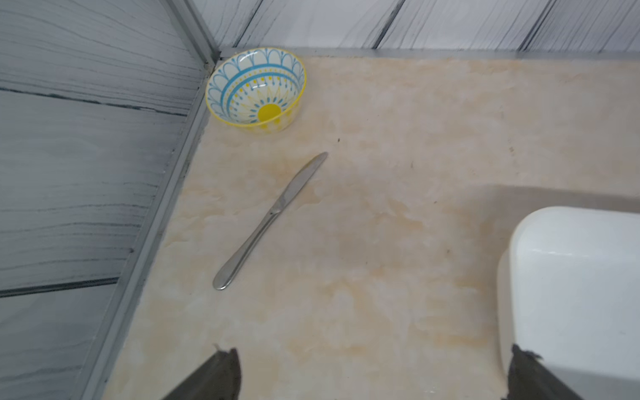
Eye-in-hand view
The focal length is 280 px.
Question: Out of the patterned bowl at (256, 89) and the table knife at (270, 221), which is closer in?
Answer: table knife

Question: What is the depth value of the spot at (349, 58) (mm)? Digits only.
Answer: 427

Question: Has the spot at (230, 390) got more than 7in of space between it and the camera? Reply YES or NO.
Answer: NO

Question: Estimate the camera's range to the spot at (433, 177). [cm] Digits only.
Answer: 31.5

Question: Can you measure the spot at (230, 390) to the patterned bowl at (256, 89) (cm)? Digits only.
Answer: 37.9

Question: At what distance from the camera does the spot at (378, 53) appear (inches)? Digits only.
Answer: 16.6

